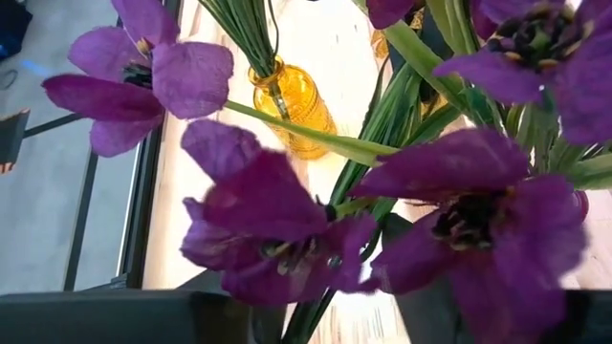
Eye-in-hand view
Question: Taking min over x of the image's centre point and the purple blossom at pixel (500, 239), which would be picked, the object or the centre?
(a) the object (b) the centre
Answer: b

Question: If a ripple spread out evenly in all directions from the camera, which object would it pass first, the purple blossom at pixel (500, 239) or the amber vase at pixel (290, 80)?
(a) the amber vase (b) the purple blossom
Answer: b

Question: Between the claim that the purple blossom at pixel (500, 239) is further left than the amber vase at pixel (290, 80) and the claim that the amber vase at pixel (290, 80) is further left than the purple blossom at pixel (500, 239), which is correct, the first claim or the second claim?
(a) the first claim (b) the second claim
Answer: b

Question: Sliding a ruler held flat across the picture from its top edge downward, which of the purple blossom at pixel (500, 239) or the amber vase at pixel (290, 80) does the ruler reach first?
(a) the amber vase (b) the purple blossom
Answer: a

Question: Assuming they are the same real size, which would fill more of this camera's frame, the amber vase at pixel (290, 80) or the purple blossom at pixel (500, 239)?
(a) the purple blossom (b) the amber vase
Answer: a

